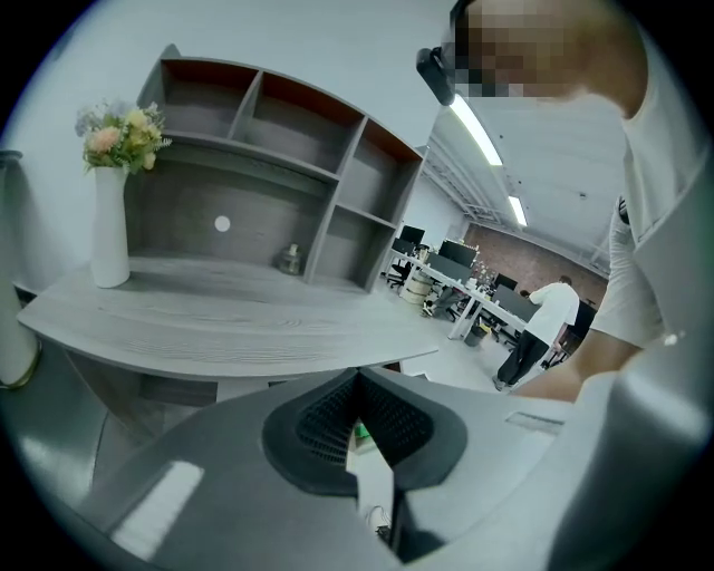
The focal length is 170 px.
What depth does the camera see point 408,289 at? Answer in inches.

118.3 in

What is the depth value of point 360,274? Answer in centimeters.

71.6 cm

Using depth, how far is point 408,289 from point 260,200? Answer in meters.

2.879 m

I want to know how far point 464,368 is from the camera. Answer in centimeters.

159.4 cm

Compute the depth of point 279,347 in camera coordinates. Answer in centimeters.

25.8 cm

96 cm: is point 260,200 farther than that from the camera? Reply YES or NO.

NO

